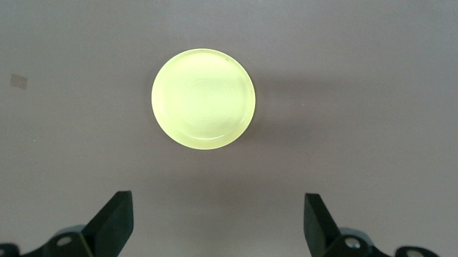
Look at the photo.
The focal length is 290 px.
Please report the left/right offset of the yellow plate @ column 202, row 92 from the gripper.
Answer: It's 0.055 m to the left.
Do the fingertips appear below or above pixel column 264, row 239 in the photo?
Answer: The fingertips appear above pixel column 264, row 239 in the photo.
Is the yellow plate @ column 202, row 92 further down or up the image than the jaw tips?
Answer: The yellow plate @ column 202, row 92 is further up in the image.
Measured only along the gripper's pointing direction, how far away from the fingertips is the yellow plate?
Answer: Roughly 0.376 m.
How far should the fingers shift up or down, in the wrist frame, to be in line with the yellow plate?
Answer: It's 0.018 m up.
